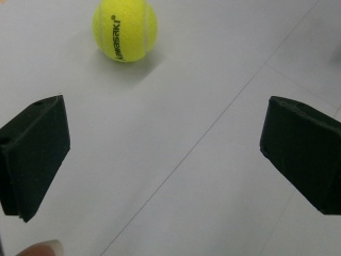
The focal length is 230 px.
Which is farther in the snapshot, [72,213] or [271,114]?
[72,213]

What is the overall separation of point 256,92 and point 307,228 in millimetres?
138

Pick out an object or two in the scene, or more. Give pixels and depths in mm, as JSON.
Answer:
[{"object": "ball", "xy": [124, 29], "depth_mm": 205}]

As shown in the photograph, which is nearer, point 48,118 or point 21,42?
point 48,118

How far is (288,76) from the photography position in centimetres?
28.2

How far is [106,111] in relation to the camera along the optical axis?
8.63 inches

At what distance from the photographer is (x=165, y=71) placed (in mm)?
255

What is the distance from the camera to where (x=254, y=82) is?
268 millimetres

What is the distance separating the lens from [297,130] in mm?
84

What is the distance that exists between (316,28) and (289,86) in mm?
128

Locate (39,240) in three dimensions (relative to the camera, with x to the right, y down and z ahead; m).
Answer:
(-0.096, 0.082, 0.158)

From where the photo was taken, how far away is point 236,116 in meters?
0.24

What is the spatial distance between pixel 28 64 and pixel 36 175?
0.692 feet

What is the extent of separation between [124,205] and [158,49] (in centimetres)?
17.8

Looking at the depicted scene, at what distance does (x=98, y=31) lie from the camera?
214mm

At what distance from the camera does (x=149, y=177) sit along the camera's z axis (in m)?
0.20

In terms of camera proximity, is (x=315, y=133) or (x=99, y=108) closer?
(x=315, y=133)

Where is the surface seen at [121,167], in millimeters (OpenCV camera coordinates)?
(-43, 33, 196)
